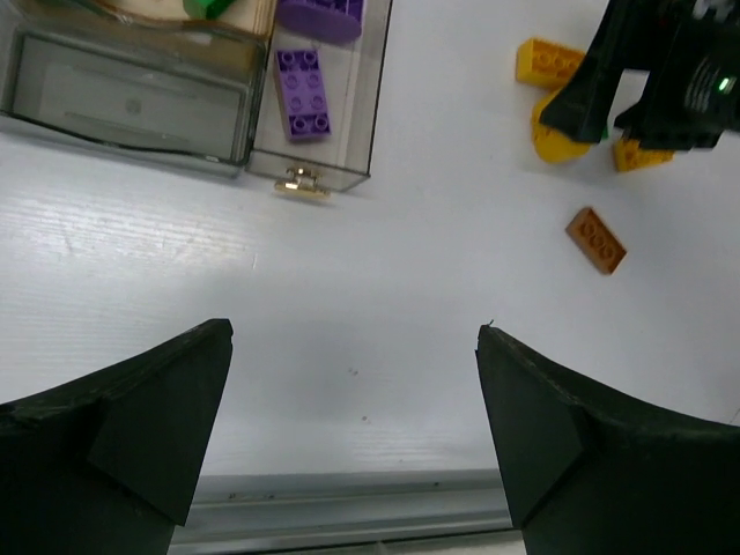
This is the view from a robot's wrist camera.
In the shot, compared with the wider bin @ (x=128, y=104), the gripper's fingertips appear lower.
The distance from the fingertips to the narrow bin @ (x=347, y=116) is 260 mm.
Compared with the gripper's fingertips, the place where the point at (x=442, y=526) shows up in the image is lower.
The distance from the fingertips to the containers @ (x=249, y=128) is 184 mm.
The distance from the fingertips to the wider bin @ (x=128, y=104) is 266 mm.
